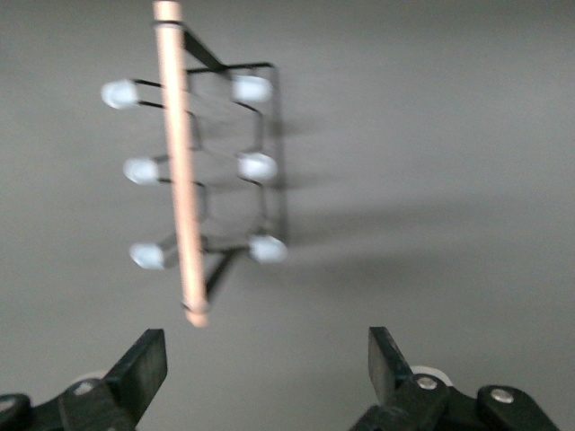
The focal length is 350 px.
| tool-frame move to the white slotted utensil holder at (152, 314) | not found |
